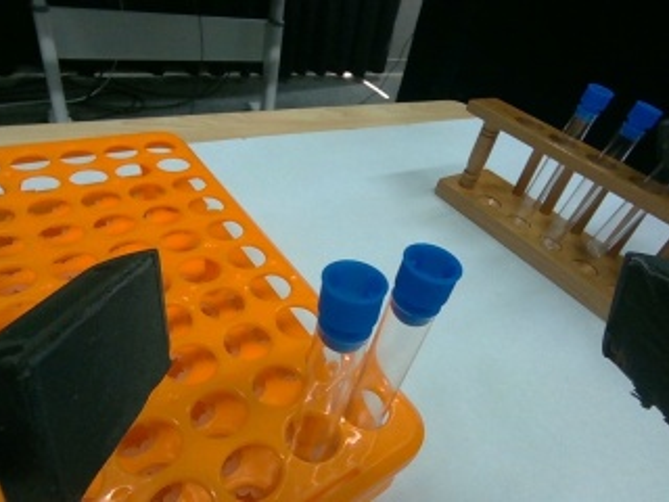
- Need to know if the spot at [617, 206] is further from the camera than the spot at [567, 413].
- yes
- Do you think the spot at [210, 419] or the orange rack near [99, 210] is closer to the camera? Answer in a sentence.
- Looking at the spot at [210, 419] and the orange rack near [99, 210], the camera sits closer to the spot at [210, 419].
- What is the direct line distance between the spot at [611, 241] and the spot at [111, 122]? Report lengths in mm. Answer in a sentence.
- The spot at [611, 241] and the spot at [111, 122] are 435 mm apart.
